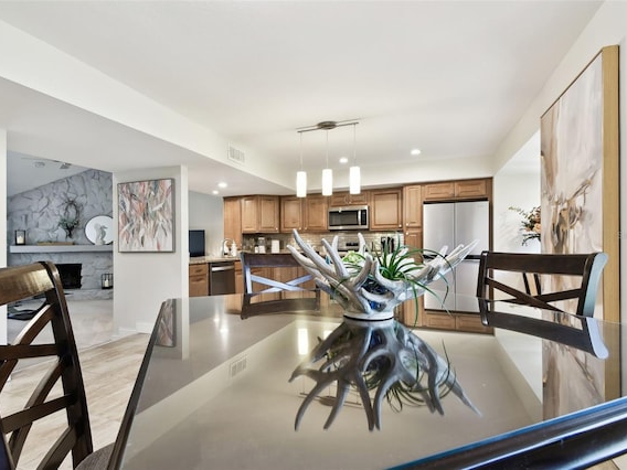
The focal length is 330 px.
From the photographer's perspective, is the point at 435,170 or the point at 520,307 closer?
the point at 520,307

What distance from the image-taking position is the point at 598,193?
5.50ft

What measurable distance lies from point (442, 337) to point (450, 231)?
4348 millimetres

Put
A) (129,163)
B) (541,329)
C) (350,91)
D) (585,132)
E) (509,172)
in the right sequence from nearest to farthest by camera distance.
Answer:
(541,329)
(585,132)
(350,91)
(129,163)
(509,172)

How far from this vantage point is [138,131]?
2620 mm

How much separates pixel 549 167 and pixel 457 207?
261 centimetres

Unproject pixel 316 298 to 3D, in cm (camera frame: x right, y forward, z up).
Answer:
(1, 171, -33)

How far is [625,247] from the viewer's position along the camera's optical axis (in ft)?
5.04

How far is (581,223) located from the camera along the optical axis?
188cm

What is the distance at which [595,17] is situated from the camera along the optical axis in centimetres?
184

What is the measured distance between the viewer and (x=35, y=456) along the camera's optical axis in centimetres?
162

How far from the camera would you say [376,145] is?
424 centimetres

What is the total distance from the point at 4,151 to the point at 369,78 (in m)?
2.91

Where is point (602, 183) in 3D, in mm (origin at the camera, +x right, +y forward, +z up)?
(1398, 1638, 249)

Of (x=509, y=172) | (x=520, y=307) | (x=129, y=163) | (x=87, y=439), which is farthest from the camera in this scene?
(x=509, y=172)

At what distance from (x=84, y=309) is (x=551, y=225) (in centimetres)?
686

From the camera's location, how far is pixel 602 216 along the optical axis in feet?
5.36

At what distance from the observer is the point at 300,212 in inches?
239

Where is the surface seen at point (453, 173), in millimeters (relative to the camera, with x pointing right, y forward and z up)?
(2087, 4989, 917)

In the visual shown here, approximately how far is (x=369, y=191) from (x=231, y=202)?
258 centimetres

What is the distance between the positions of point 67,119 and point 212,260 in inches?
112

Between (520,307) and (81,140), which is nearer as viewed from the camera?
(520,307)

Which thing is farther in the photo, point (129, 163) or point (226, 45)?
point (129, 163)
